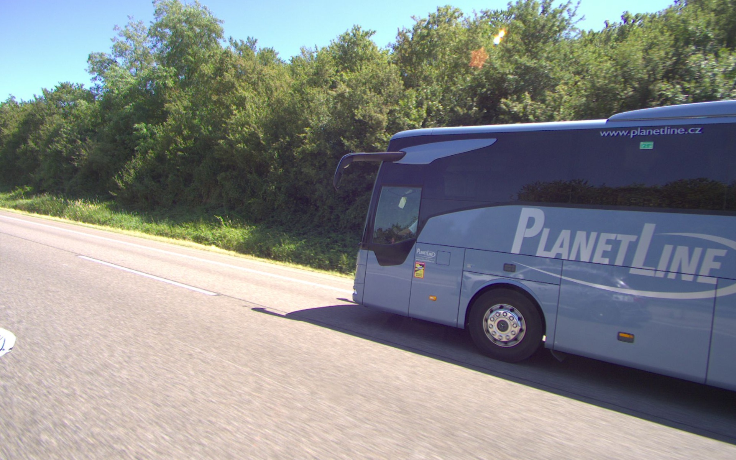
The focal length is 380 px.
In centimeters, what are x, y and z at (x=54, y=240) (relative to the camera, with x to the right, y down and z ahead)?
(-1216, 0, 1457)

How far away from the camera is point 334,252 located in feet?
60.4

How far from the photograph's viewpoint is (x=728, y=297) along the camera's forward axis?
427 centimetres

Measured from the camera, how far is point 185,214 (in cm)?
2830

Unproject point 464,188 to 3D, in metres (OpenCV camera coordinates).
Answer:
(1.47, -0.77, 5.84)

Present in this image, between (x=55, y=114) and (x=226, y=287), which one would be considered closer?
(x=226, y=287)

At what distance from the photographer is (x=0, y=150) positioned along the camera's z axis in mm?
52047

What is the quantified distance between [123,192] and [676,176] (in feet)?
118

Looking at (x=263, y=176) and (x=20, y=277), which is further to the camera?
(x=263, y=176)

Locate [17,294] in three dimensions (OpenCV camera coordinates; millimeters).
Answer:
(-5356, 800, 5744)

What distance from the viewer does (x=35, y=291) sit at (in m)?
6.18

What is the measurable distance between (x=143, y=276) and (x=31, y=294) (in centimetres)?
299

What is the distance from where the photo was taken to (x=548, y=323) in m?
5.21

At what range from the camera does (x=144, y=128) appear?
3278cm

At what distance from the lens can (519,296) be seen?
17.6 ft

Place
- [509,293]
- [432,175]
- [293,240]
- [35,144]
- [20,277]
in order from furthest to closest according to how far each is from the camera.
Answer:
[35,144], [293,240], [20,277], [432,175], [509,293]

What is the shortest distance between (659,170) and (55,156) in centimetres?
5150

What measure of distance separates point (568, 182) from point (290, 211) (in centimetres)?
2001

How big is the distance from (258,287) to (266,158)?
1622 centimetres

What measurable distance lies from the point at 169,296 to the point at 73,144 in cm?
4380

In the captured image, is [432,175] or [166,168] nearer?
[432,175]

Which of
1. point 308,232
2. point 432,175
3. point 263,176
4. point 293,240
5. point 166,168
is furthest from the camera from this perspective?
point 166,168

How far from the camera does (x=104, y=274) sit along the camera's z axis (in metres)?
8.43
